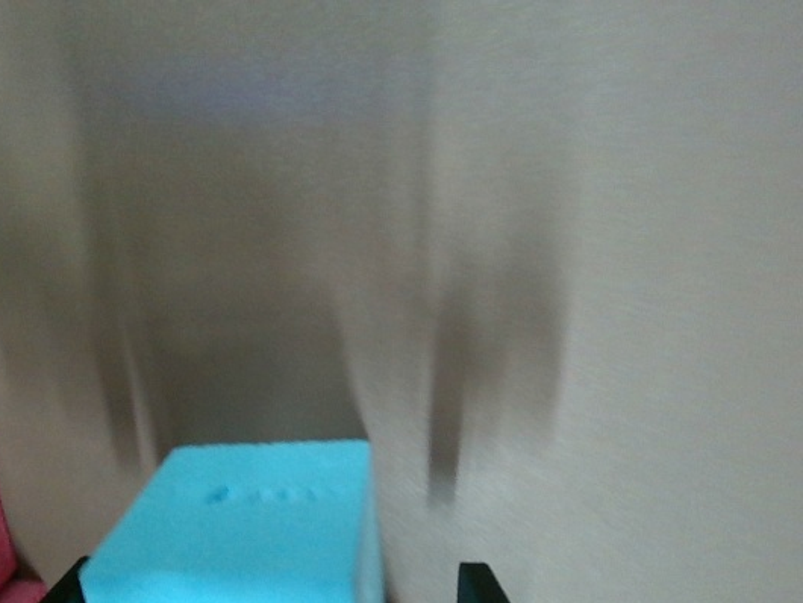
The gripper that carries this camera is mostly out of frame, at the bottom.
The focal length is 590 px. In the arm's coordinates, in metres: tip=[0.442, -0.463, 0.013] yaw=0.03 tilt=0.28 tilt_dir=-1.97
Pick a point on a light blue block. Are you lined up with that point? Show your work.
Light blue block: at (235, 594)
Spot straight below the gripper: (297, 546)
Error right in the picture ≈ -0.001 m
Error up in the picture ≈ 0.034 m (measured in the arm's xy plane; from this camera angle, the point appears below the landing spot)
Picture right, in the arm's axes = (cos(yaw), sin(yaw)) = (cos(0.03), sin(0.03)) = (1.000, 0.030)
Picture up, in the arm's axes = (-sin(yaw), cos(yaw)) = (-0.030, 1.000)
Move = error right * picture right + error up * picture up = -0.001 * (1.000, 0.030) + 0.034 * (-0.030, 1.000) = (-0.002, 0.034) m
Goal = tip + move = (0.442, -0.463) + (-0.002, 0.034) = (0.440, -0.429) m
Distance to move = sqrt((-0.002)^2 + 0.034^2) = 0.034 m
Lined up (within 0.02 m)? 0.034 >= 0.02, so no
